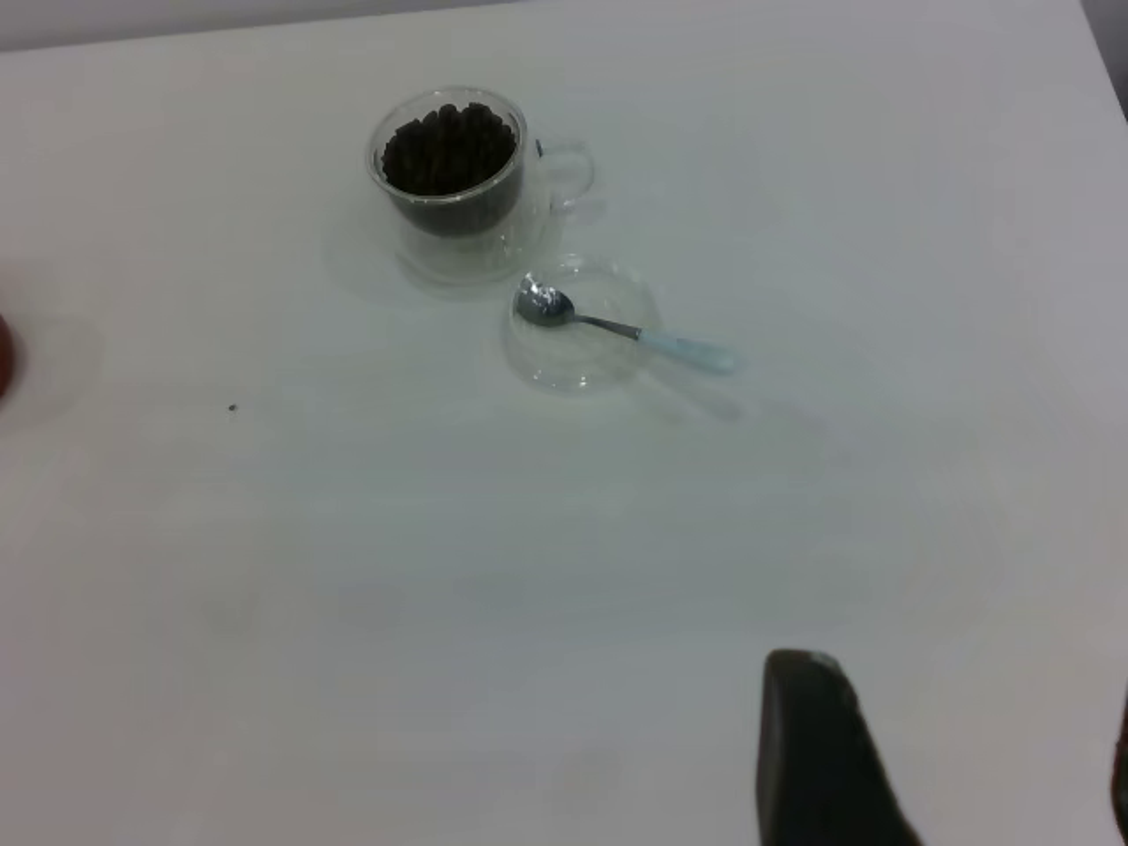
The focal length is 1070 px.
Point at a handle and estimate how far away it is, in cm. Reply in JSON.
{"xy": [707, 356], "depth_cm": 56.4}
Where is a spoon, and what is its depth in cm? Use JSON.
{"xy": [541, 304], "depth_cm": 59.2}
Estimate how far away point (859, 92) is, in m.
0.65
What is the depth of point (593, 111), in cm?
66.9
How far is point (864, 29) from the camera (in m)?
0.68
